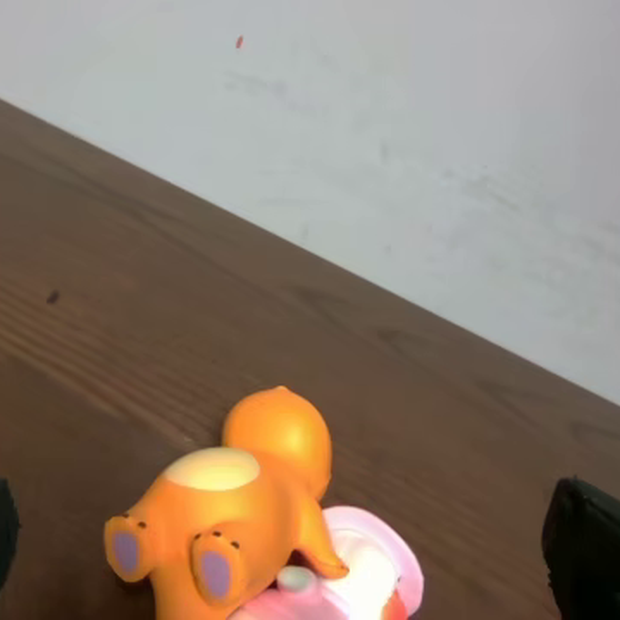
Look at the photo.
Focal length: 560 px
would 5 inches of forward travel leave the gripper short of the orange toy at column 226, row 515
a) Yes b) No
b

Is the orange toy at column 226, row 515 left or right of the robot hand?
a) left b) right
a

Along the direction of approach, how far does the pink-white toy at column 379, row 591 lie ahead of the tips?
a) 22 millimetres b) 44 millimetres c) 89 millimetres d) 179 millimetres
c

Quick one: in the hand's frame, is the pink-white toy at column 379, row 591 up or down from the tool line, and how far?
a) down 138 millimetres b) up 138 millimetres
a

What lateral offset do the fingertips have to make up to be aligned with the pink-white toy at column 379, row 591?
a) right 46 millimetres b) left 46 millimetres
a

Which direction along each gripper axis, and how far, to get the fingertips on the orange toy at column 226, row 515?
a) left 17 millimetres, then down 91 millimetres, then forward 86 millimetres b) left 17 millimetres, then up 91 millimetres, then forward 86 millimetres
a

